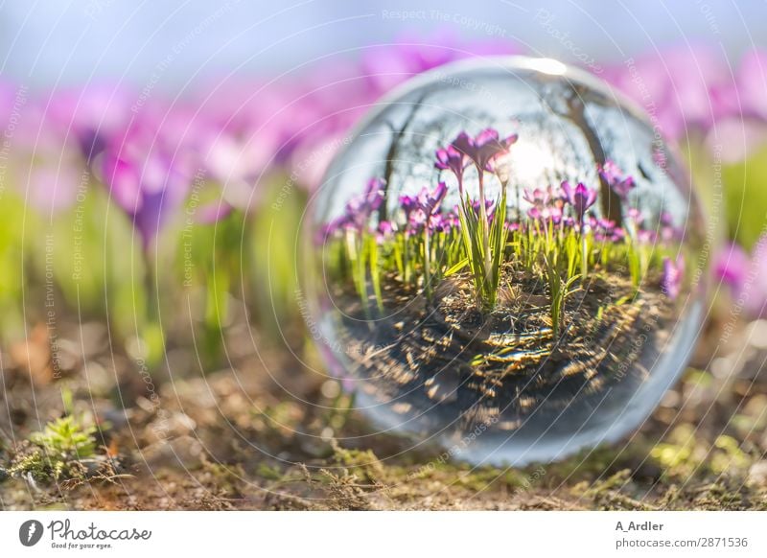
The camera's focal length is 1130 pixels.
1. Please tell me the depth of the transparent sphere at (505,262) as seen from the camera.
The transparent sphere at (505,262) sits about 22cm away.
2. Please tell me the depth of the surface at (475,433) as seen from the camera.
The surface at (475,433) sits about 24cm away.
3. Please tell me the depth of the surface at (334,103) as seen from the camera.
The surface at (334,103) sits about 29cm away.
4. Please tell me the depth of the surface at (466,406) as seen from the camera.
The surface at (466,406) sits about 23cm away.
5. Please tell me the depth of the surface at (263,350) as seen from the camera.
The surface at (263,350) sits about 30cm away.
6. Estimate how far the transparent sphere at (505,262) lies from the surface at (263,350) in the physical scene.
Best guess: 11cm.
